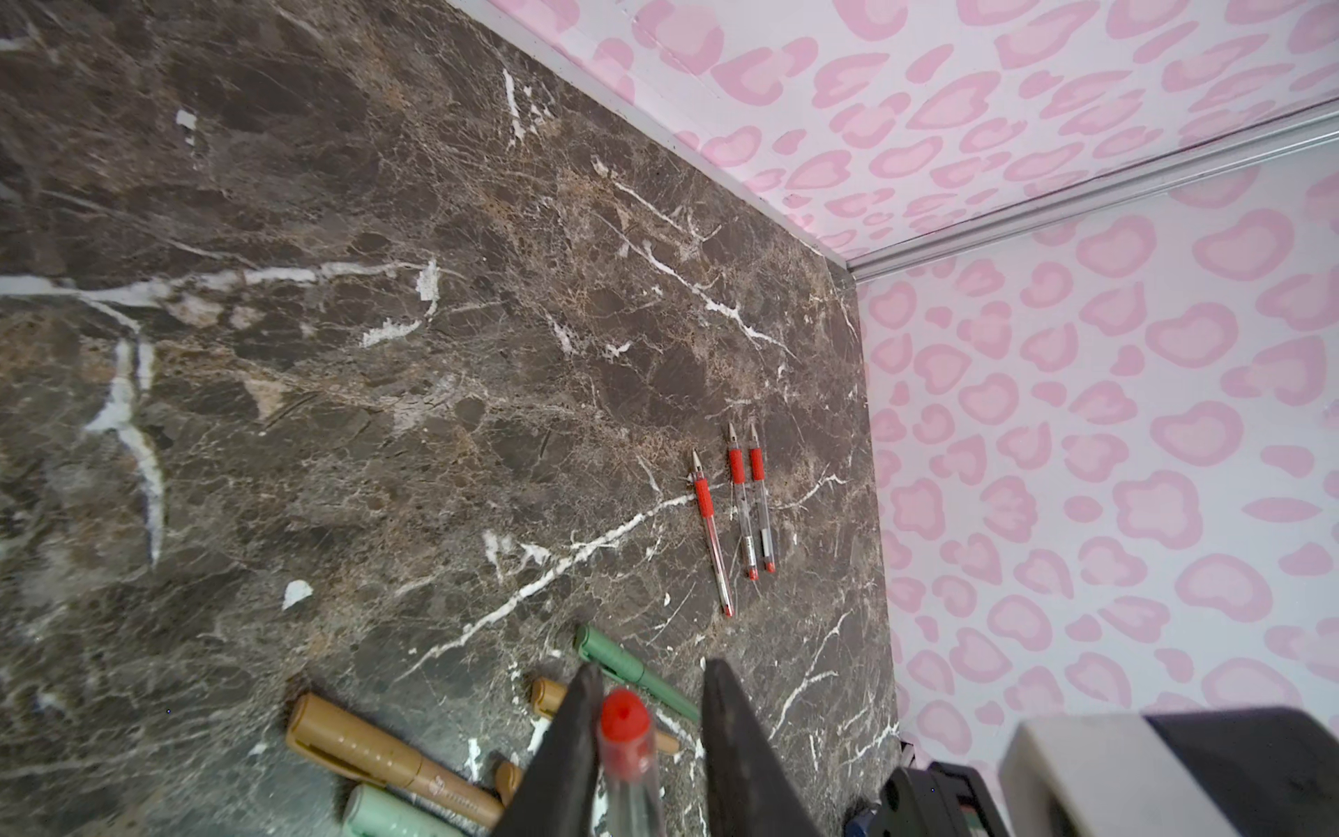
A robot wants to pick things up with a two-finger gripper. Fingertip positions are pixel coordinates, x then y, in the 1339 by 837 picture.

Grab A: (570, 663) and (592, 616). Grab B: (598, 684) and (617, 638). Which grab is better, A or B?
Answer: A

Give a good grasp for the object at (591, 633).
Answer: [[575, 678], [601, 613]]

